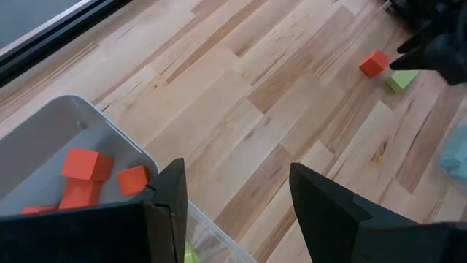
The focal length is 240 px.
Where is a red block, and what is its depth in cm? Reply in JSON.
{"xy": [88, 164], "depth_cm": 24.8}
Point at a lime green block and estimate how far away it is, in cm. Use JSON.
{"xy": [403, 77], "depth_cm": 42.5}
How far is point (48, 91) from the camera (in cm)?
31.3
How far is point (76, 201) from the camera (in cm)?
26.4
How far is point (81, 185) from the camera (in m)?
0.269
